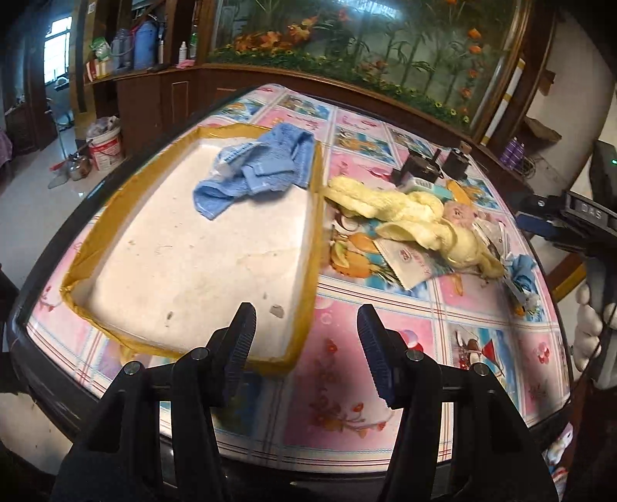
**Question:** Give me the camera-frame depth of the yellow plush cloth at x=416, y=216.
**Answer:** 25.7 cm

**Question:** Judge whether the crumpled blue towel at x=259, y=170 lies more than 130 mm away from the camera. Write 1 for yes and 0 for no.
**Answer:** 1

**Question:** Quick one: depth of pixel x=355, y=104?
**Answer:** 113.2 cm

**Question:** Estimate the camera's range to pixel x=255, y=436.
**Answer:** 11.9 cm

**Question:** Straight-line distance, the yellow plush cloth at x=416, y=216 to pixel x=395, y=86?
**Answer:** 128.3 cm

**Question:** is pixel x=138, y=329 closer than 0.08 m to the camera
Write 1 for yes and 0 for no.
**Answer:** 0

